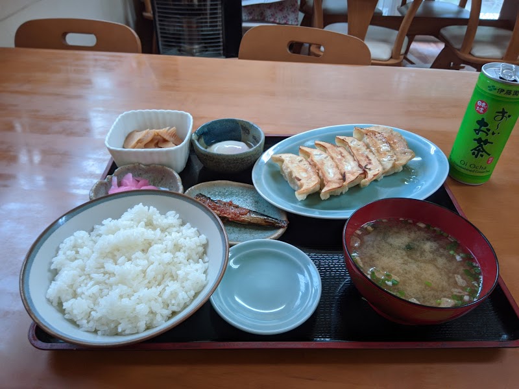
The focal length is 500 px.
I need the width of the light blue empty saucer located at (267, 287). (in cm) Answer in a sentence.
It measures about 9.6cm.

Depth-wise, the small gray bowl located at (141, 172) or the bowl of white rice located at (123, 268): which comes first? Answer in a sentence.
That would be the bowl of white rice.

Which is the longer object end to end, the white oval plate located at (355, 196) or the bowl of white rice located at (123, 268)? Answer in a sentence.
That's the white oval plate.

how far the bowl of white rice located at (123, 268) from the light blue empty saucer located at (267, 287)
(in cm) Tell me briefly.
Roughly 12.2cm in a straight line.

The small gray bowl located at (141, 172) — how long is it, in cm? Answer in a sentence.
It comes to about 9.4cm.

